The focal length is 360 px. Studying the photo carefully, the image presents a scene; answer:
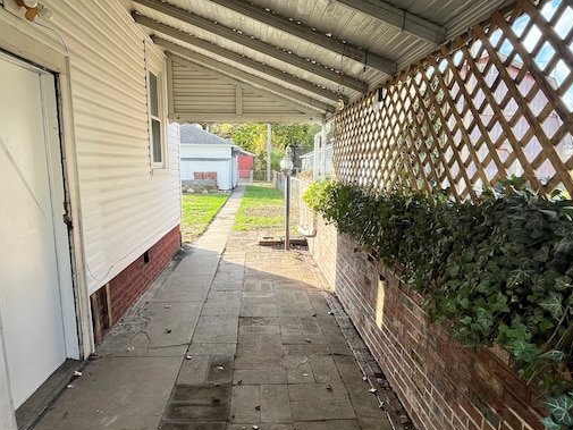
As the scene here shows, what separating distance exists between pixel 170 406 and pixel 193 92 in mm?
5347

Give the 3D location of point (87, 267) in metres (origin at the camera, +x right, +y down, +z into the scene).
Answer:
(-1.79, 0.47, 3.17)

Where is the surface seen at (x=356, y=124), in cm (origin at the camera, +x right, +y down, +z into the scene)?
(87, -112, 458)

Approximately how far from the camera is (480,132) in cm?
207

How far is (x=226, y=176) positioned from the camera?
23562 mm

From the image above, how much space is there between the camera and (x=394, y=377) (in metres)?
2.83

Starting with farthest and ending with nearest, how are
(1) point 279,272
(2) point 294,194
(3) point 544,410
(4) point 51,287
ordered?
(2) point 294,194 > (1) point 279,272 > (4) point 51,287 > (3) point 544,410

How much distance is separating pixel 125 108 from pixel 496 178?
4048 mm

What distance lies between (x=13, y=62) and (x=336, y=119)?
14.2ft

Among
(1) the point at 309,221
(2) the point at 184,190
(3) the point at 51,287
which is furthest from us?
(2) the point at 184,190

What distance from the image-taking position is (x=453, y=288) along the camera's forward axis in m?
1.68

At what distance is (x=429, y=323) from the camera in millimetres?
2320

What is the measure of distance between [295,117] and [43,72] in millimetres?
4519

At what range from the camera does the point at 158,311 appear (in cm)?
429

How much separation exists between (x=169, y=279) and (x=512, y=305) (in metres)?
4.98

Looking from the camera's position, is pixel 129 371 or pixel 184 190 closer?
pixel 129 371

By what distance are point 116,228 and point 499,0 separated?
377 cm

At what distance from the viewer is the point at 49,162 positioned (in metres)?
2.81

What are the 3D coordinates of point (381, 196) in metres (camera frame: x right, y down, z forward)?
(0.85, -0.16, 3.29)

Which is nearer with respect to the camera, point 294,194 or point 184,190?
point 294,194

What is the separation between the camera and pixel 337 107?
5727 mm

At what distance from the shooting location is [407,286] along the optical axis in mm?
2647

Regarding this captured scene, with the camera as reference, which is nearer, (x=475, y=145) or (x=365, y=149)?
(x=475, y=145)
